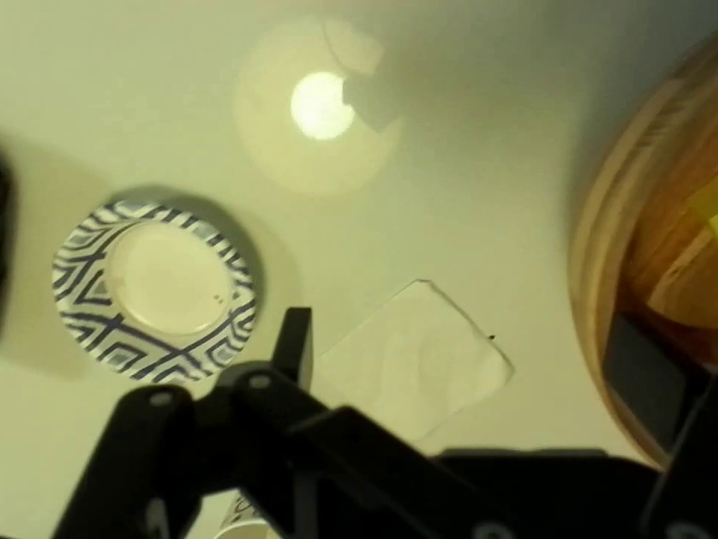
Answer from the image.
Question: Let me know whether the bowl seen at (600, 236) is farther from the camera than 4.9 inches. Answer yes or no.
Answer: yes

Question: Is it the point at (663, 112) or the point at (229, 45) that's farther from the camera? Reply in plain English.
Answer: Of the point at (663, 112) and the point at (229, 45), the camera is farther from the point at (229, 45).

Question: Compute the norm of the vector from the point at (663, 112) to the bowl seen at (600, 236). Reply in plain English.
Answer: In the real scene, the point at (663, 112) and the bowl seen at (600, 236) are separated by 2.5 inches, point to point.

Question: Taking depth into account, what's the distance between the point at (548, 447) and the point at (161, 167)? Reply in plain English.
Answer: Straight-line distance, the point at (548, 447) to the point at (161, 167): 15.9 inches.

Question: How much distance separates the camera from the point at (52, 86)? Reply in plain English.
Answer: The point at (52, 86) sits 15.1 inches from the camera.

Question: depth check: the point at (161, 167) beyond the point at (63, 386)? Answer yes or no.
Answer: no

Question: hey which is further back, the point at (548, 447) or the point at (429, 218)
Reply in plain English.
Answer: As for the point at (548, 447) and the point at (429, 218), the farther away is the point at (548, 447).

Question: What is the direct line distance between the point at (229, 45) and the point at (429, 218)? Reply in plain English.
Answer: Measured point to point, the point at (229, 45) and the point at (429, 218) are 7.2 inches apart.

